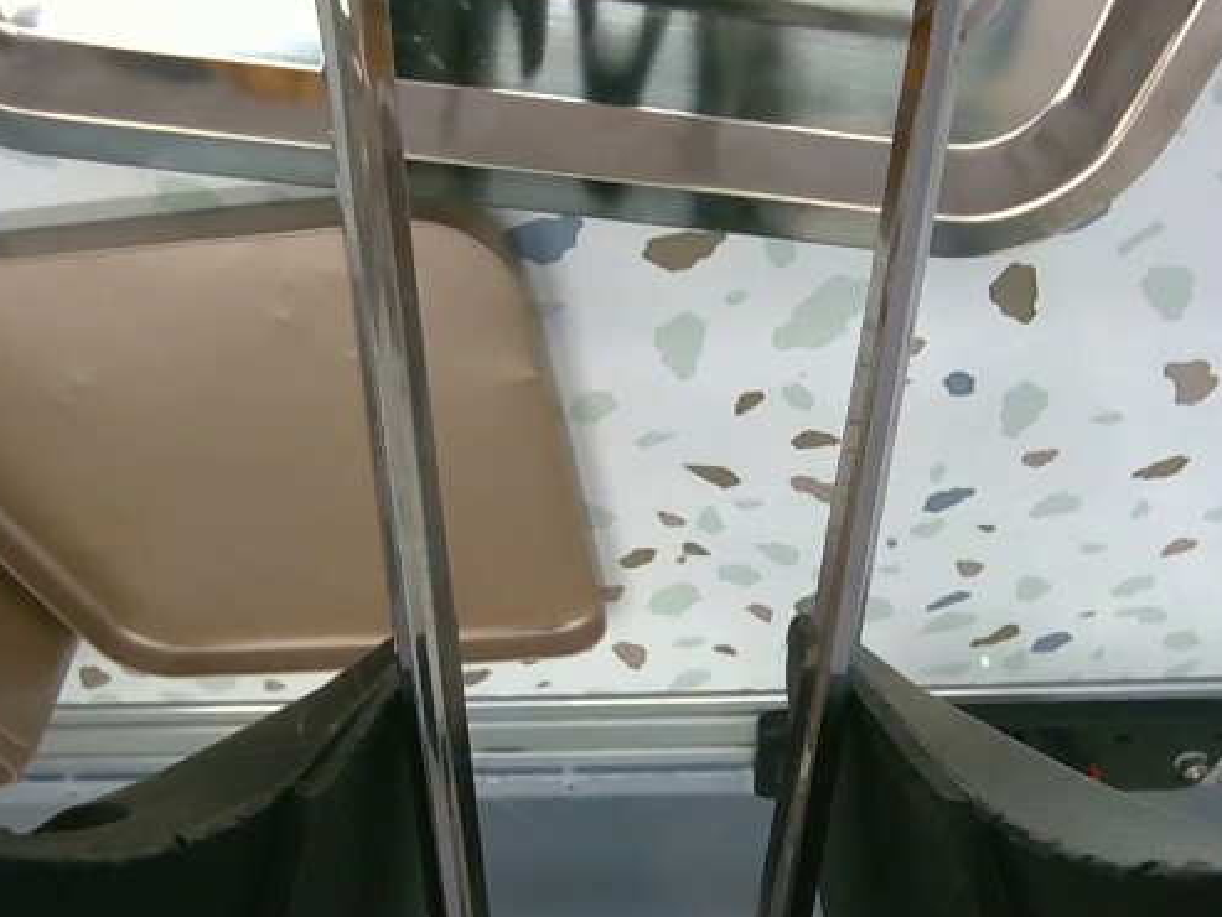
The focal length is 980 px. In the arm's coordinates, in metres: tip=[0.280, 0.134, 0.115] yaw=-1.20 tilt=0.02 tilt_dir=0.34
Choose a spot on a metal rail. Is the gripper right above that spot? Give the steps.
Metal rail: pixel (786, 908)
Going straight down, the gripper lands at: (626, 232)
Error right in the image ≈ 0.021 m
Error up in the image ≈ -0.002 m
Image right, in the arm's axes = (cos(yaw), sin(yaw)) = (cos(-1.20), sin(-1.20)) = (0.362, -0.932)
Image up, in the arm's axes = (-sin(yaw), cos(yaw)) = (0.932, 0.362)
Move = error right × image right + error up × image up = 0.021 × (0.362, -0.932) + (-0.002) × (0.932, 0.362) = (0.006, -0.020) m
Target = tip + move = (0.280, 0.134) + (0.006, -0.020) = (0.286, 0.114) m
Distance to move = √(0.006² + (-0.020)²) = 0.021 m
Lined up (within 0.02 m)? 0.021 ≥ 0.02, so no
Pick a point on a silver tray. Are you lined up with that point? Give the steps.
Silver tray: pixel (687, 70)
Going straight down, the gripper lands at: (626, 232)
Error right in the image ≈ 0.012 m
Error up in the image ≈ 0.038 m
Image right, in the arm's axes = (cos(yaw), sin(yaw)) = (cos(-1.20), sin(-1.20)) = (0.362, -0.932)
Image up, in the arm's axes = (-sin(yaw), cos(yaw)) = (0.932, 0.362)
Move = error right × image right + error up × image up = 0.012 × (0.362, -0.932) + 0.038 × (0.932, 0.362) = (0.040, 0.003) m
Target = tip + move = (0.280, 0.134) + (0.040, 0.003) = (0.320, 0.137) m
Distance to move = √(0.040² + 0.003²) = 0.040 m
Lined up (within 0.02 m)? 0.040 ≥ 0.02, so no
